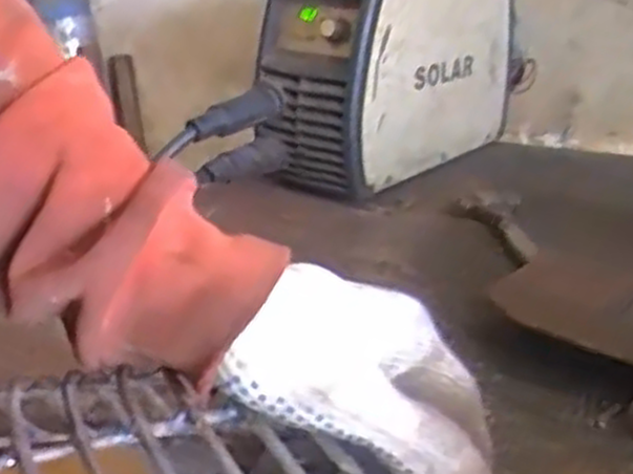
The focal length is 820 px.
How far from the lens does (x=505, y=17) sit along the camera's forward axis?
0.907 meters

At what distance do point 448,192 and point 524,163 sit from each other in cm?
19.8

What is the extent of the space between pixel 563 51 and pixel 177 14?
545mm

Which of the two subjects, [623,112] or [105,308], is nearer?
[105,308]

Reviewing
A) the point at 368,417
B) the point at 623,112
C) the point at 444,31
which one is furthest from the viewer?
the point at 623,112

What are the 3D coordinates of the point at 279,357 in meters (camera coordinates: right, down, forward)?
(-0.014, 0.045, 0.312)

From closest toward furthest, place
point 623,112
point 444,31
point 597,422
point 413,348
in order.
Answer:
point 413,348, point 597,422, point 444,31, point 623,112

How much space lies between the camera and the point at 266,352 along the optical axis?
31.2 centimetres

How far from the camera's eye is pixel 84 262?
30.4cm

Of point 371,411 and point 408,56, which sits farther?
point 408,56

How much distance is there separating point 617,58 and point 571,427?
2.050 ft

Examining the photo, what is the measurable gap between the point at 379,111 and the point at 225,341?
1.642 ft

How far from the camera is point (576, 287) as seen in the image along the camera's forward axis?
0.586 metres

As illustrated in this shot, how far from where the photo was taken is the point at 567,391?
1.660 feet

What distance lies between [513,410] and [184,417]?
24.0cm

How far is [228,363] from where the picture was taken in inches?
12.33

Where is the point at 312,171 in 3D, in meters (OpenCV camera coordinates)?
(-0.004, -0.065, 0.803)

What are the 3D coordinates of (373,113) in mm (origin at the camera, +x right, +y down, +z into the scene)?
(54, -117, 772)

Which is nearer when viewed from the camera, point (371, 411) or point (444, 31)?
point (371, 411)

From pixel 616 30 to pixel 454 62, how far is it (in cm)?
24.6

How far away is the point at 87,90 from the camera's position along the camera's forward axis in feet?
1.081

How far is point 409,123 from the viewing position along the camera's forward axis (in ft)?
2.703

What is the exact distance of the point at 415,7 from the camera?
78.0cm
